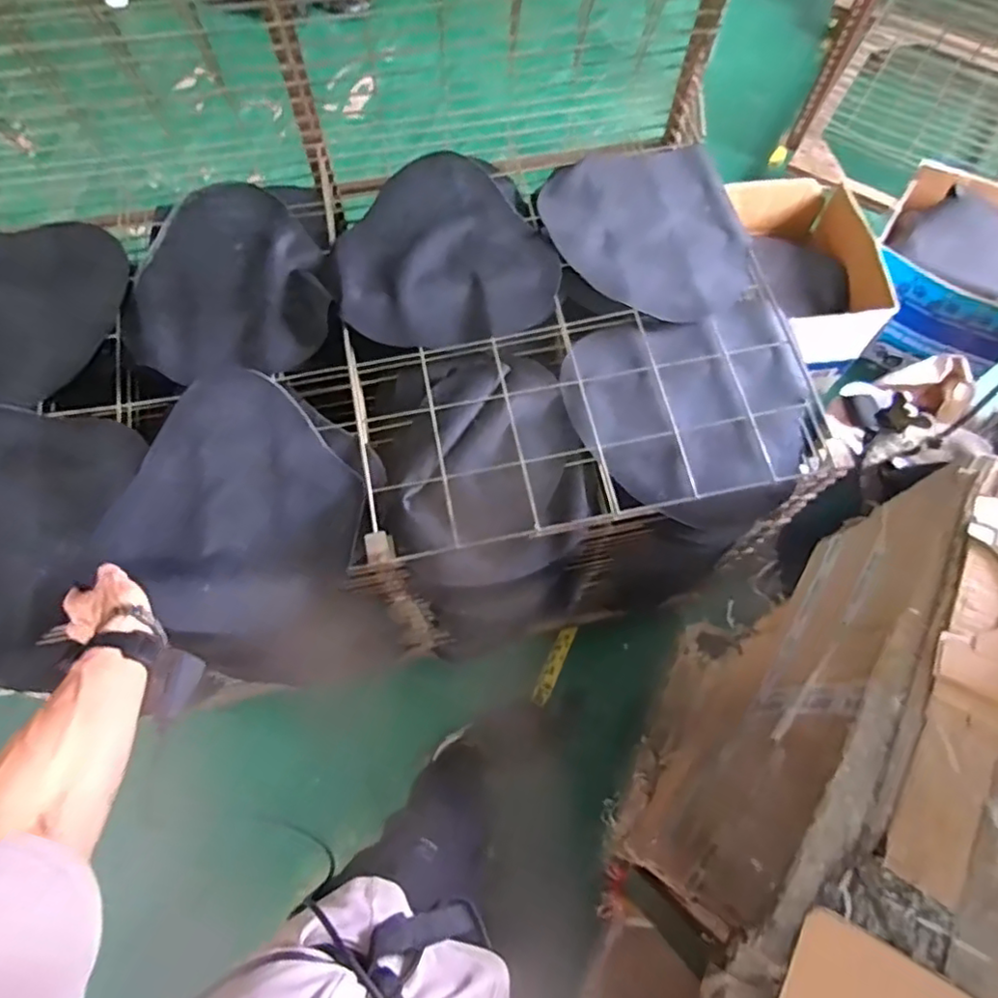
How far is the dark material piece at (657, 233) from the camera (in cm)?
90.9
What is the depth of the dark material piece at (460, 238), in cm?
88.5
